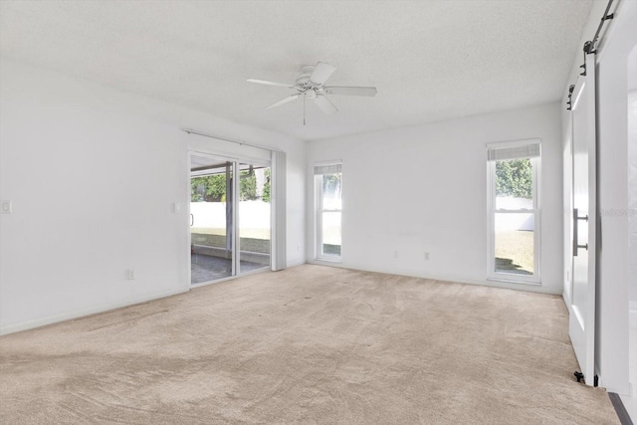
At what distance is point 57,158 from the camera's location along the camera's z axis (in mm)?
3359

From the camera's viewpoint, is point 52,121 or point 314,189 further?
point 314,189

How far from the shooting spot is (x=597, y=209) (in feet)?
6.49

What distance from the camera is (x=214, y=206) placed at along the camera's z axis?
5148 millimetres

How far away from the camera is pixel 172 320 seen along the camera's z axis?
11.0ft

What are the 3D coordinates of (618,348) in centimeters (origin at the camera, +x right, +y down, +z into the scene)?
(183, 83, 191)

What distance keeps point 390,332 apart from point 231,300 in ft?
7.06

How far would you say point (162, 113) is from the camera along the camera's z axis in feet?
14.1

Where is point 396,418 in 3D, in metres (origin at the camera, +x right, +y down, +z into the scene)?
(0.44, 1.17, 1.78)

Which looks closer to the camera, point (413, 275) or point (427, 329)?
point (427, 329)

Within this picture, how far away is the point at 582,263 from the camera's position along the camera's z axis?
2.32 m

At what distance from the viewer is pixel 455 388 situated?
2.07 m

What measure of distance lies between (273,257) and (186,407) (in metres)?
4.24

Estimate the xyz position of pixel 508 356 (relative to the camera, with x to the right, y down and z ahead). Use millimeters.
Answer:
(1521, 1158, 2510)

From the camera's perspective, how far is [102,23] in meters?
2.48

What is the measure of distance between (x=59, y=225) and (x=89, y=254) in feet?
1.43

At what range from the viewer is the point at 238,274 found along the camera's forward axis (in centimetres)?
546

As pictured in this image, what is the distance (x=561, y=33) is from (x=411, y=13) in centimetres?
137

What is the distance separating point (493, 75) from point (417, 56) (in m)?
1.07

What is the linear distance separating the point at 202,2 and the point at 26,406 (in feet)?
9.35

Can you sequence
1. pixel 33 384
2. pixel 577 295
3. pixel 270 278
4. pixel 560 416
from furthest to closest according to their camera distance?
1. pixel 270 278
2. pixel 577 295
3. pixel 33 384
4. pixel 560 416

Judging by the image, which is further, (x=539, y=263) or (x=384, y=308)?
(x=539, y=263)

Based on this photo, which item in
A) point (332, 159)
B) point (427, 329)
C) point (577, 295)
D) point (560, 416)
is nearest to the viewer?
point (560, 416)
